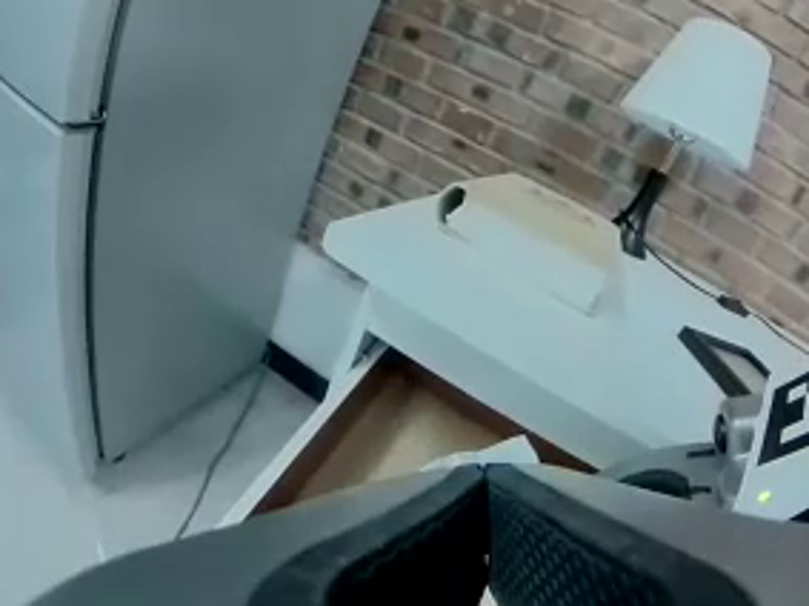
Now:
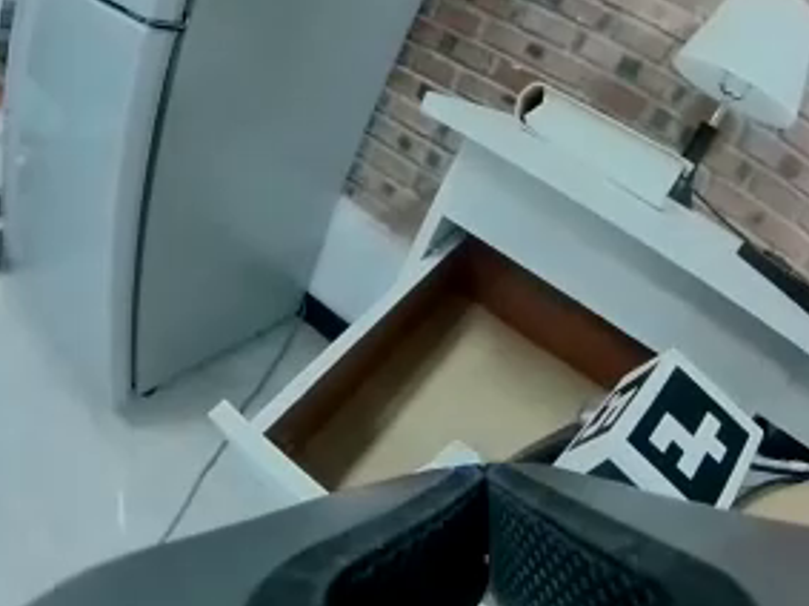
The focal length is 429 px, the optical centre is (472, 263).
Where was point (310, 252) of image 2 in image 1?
[269, 301]
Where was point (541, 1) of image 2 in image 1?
[486, 40]
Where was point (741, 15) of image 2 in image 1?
[689, 57]
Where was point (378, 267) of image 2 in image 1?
[339, 312]
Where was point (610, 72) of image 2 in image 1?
[559, 113]
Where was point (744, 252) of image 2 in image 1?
[683, 335]
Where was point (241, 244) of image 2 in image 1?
[194, 309]
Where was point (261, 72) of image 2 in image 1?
[193, 147]
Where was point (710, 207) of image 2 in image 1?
[664, 250]
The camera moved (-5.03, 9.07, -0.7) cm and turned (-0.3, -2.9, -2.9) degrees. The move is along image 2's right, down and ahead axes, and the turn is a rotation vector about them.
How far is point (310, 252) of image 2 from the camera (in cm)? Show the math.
In image 1: (269, 301)
Lens distortion: too large to triangulate
Depth ≈ 100.1 cm
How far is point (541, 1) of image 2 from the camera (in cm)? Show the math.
In image 1: (486, 40)
Lens distortion: too large to triangulate
Depth ≈ 77.6 cm
